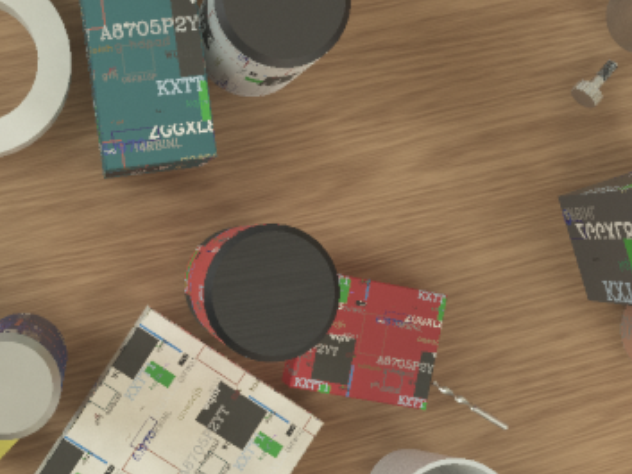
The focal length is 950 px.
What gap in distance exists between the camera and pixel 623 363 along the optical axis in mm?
670

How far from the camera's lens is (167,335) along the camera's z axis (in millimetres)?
567

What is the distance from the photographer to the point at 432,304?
610 mm

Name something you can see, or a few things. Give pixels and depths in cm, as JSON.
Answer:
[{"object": "box", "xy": [138, 11], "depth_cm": 51.6}]

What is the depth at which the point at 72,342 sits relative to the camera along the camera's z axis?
582 mm

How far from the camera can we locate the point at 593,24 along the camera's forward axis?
66.5cm

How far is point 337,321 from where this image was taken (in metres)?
0.595

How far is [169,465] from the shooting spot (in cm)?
56.7

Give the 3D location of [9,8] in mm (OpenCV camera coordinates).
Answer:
(-183, -137, 554)

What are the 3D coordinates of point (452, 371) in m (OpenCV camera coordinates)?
(0.089, 0.090, 0.641)

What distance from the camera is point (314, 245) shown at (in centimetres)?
50.6
